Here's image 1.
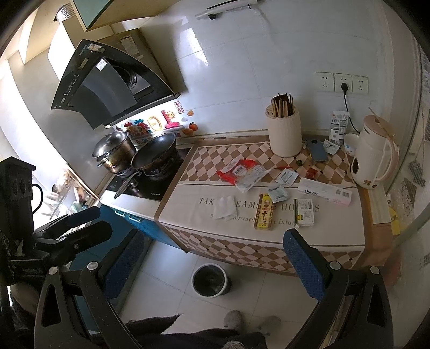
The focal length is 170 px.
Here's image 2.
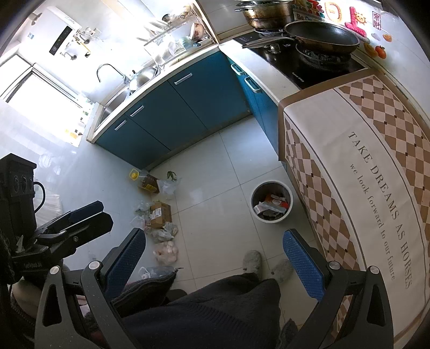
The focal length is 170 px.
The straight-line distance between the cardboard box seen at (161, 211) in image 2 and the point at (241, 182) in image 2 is 27.4 in.
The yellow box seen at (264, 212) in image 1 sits 21.1 in from the camera.
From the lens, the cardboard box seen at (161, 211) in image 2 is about 51.2 in away.
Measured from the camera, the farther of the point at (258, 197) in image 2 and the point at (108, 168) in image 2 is the point at (108, 168) in image 2.
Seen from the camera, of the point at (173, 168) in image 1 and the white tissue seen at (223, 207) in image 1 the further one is the point at (173, 168) in image 1.
